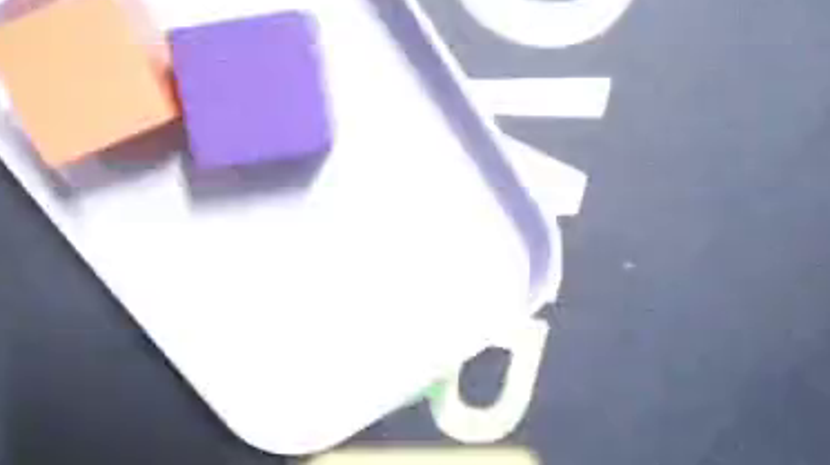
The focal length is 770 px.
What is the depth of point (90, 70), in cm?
13.8
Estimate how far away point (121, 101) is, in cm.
14.0
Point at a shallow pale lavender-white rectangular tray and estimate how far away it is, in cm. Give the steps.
Location: (399, 145)
Edge pixels: (101, 275), (433, 29)
Span in pixels = √((433 − 101)² + (275 − 29)²) = 413 px
Actual span ≈ 8.8 cm
Distance from the camera = focal length × actual span / span in pixels = 770 × 8.8 / 413 = 16.4 cm
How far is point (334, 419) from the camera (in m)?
0.182
